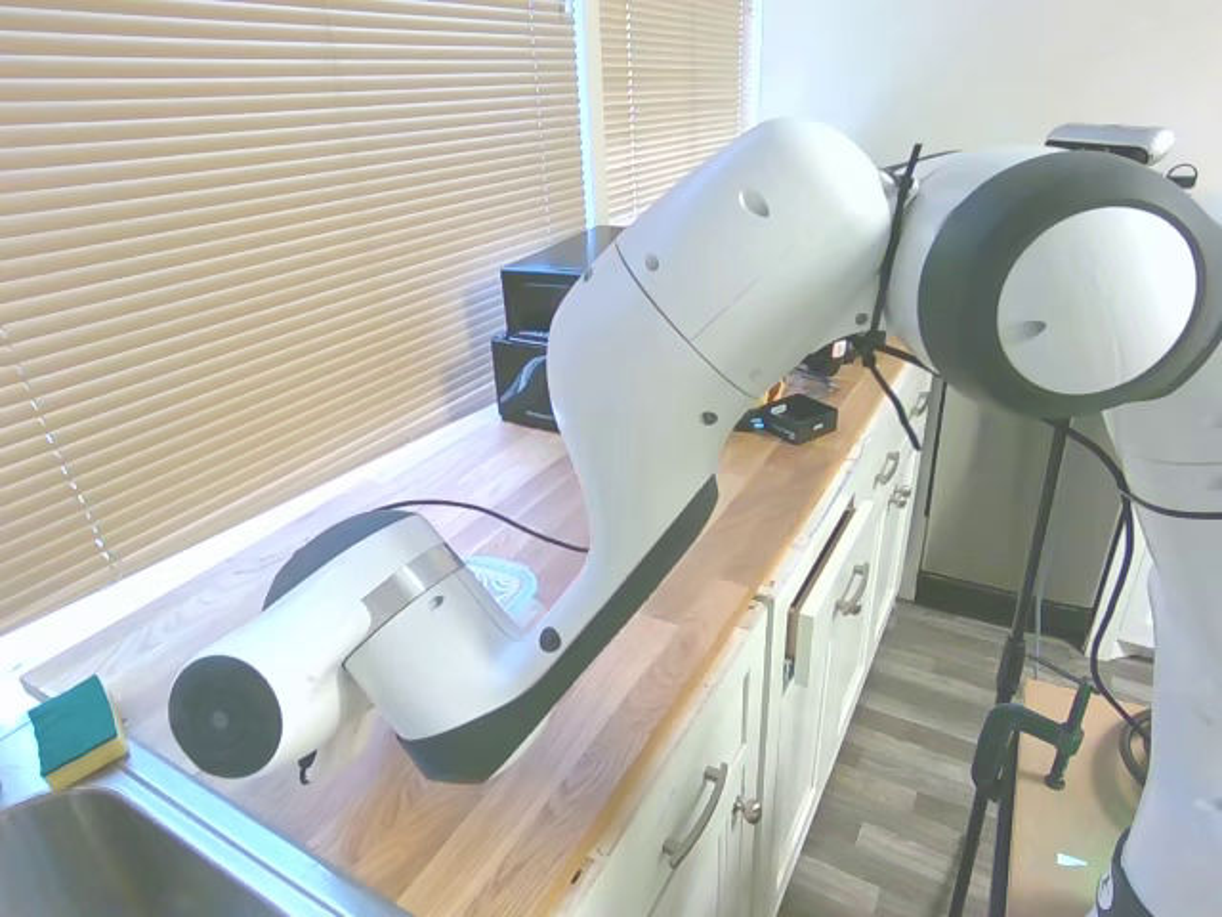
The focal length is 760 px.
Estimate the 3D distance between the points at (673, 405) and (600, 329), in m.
0.048
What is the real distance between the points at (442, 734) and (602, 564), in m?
0.145
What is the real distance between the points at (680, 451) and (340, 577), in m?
0.217
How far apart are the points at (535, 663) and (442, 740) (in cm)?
7.3
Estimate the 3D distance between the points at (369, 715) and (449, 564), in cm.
24.9
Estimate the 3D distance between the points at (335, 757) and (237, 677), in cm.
21.1
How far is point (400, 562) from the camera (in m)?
0.445
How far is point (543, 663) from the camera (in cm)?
41.7
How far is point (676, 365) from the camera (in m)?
0.334
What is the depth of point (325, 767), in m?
0.579
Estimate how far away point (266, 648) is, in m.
0.411
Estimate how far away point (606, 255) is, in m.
0.354
